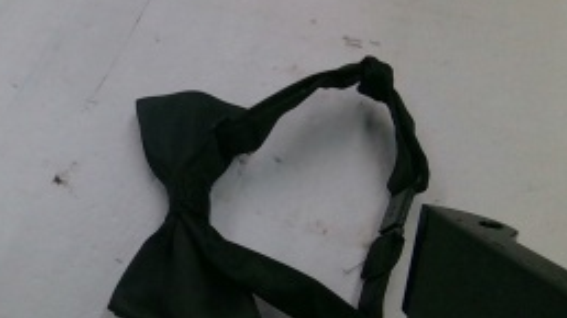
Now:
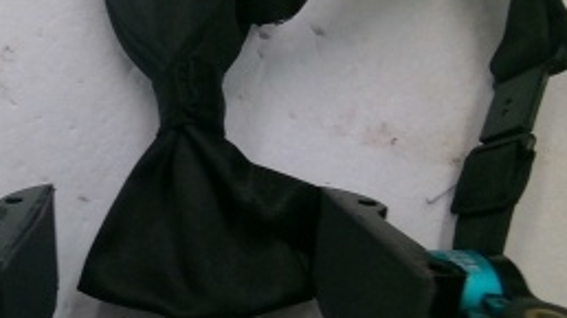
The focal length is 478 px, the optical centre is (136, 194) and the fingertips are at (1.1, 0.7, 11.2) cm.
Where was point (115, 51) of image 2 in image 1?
[144, 168]
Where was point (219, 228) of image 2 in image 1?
[199, 277]
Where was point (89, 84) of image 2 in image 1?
[126, 188]
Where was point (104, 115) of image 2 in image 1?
[135, 208]
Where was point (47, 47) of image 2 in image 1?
[100, 163]
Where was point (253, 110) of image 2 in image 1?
[233, 209]
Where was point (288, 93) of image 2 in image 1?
[257, 198]
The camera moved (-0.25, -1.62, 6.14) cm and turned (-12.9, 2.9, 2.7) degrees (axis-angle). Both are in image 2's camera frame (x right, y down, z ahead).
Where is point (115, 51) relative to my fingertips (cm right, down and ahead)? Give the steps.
Match in image 1: (144, 168)
Lens distortion: small
With the camera's turn undone = (144, 168) rotated by (12.9, -2.9, -2.7) degrees = (116, 57)
Shift in y = 57 - 51 = 6 px, too small to triangulate
Depth by eye ≈ 12.5 cm
Right of the camera = (x - centre x) · depth / focal length = (115 - 136) · 12.5 / 478 = -0.5 cm
Down from the camera = (y - centre y) · depth / focal length = (51 - 194) · 12.5 / 478 = -3.7 cm
From the fingertips = (right, down, depth) - fingertips = (-0.5, -3.7, 12.5) - (1.1, 0.7, 11.2) = (-1.6, -4.4, 1.3) cm
Would closing now pinch that exact spot? no
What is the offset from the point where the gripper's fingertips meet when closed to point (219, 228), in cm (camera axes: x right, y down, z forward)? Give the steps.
Match in image 1: (199, 277)
Lens distortion: small
With the camera's turn undone = (199, 277) rotated by (12.9, -2.9, -2.7) degrees = (175, 166)
Shift in y = 166 - 228 = -62 px
Pixels from centre = 166 - 194 = -28 px
Depth = (focal length · move down - pixels from centre · move ahead) / shift = (478 · (-1.62) - (-28) · 6.14) / (-62) = (-774.36 - (-171.92)) / (-62) = -602.44 / (-62) = 9.7 cm
Right of the camera = (x - centre x) · depth / focal length = (219 - 136) · 9.7 / 478 = 1.7 cm
Down from the camera = (y - centre y) · depth / focal length = (228 - 194) · 9.7 / 478 = 0.7 cm
From the fingertips = (right, down, depth) - fingertips = (1.7, 0.7, 9.7) - (1.1, 0.7, 11.2) = (0.6, 0.0, -1.5) cm
Would closing now pinch that exact spot? yes
